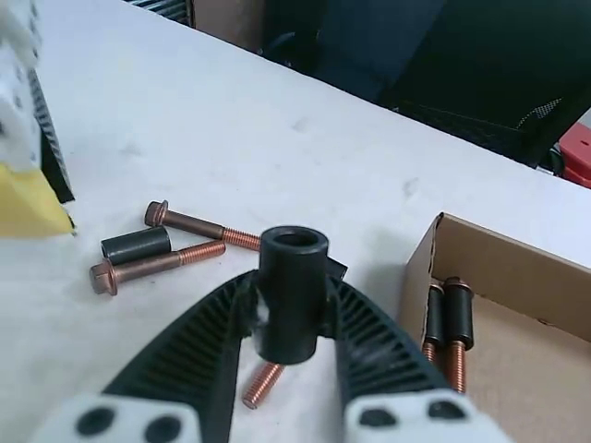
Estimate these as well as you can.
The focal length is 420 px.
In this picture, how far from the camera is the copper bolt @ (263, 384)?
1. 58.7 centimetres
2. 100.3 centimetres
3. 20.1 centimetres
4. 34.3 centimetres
3
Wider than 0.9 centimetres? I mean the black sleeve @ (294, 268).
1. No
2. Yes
2
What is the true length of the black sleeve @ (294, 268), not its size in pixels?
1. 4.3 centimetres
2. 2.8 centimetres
1
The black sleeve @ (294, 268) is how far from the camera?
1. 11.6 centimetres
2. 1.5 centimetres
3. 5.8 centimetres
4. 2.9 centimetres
1
